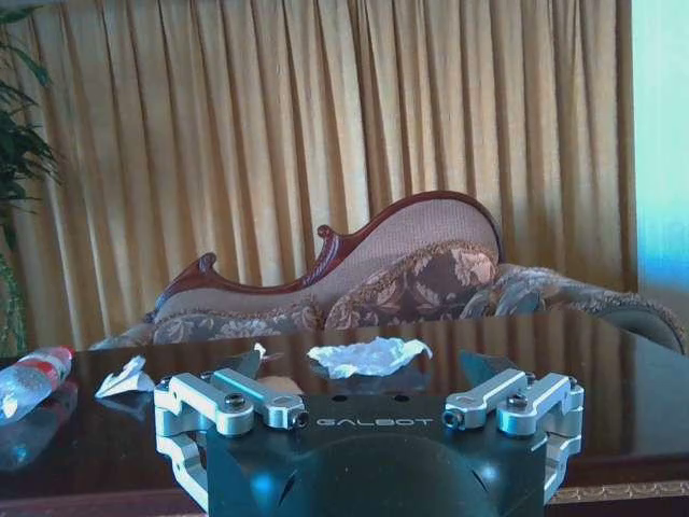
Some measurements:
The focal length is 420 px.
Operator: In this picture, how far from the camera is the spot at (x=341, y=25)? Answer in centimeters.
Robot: 236.3 centimeters
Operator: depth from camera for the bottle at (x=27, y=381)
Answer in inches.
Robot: 21.4 inches
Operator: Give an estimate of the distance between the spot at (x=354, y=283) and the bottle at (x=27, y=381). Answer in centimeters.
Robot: 142.9 centimeters
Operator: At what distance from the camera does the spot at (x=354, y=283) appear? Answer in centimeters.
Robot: 189.1 centimeters
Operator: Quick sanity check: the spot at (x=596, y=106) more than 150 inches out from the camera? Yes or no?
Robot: No
